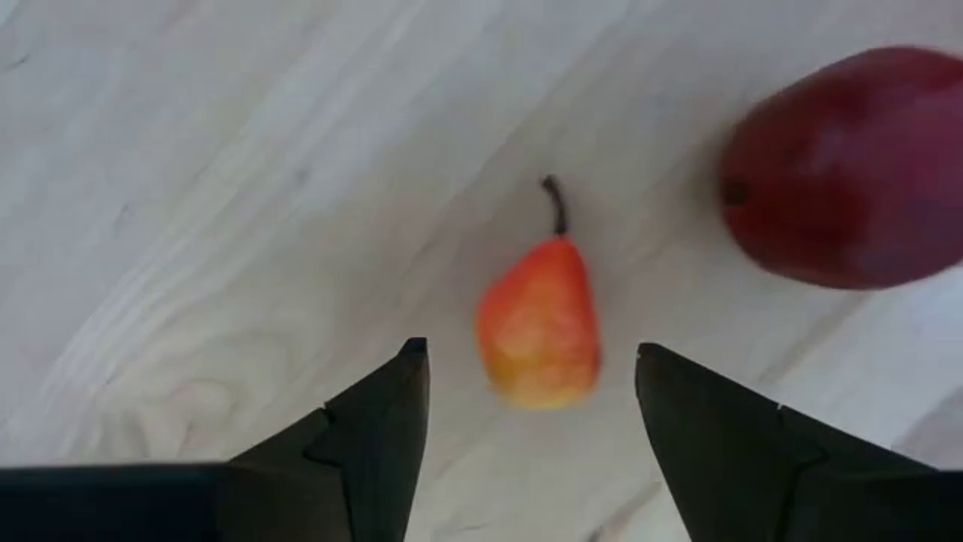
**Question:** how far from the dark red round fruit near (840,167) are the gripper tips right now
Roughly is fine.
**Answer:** 3 in.

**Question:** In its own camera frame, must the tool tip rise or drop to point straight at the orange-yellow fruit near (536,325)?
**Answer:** Up.

